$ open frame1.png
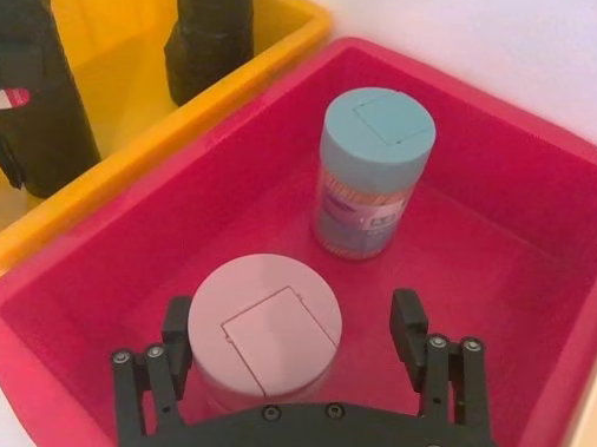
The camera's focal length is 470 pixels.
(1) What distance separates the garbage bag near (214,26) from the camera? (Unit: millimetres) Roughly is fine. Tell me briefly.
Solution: The depth of the garbage bag near (214,26) is 258 mm.
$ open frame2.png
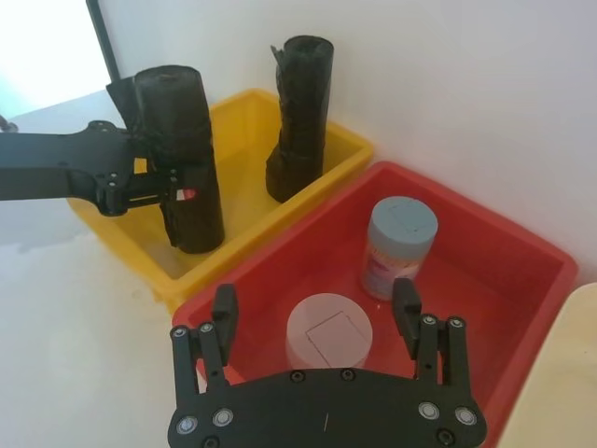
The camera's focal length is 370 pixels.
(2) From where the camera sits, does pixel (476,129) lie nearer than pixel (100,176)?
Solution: no
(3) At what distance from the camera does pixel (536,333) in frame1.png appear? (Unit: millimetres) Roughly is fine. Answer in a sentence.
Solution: The estimated depth of pixel (536,333) in frame1.png from the camera is 221 mm.
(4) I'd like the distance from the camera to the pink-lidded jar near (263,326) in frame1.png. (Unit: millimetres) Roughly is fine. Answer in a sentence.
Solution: Measured from the camera, the pink-lidded jar near (263,326) in frame1.png is 150 mm away.
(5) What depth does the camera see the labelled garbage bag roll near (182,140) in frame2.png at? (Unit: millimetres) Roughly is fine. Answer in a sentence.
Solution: The distance from the camera to the labelled garbage bag roll near (182,140) in frame2.png is 251 mm.
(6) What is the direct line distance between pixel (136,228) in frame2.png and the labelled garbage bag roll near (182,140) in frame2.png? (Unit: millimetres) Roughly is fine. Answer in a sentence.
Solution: From pixel (136,228) in frame2.png to the labelled garbage bag roll near (182,140) in frame2.png it is 163 mm.
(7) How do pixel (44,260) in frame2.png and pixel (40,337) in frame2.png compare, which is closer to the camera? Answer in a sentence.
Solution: Pixel (44,260) in frame2.png and pixel (40,337) in frame2.png differ in depth, and the closer of them is pixel (40,337) in frame2.png.
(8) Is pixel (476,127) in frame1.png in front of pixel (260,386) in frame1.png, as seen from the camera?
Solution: no
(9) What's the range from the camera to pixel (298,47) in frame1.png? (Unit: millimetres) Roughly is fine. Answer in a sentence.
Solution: The camera is separated from pixel (298,47) in frame1.png by 258 mm.
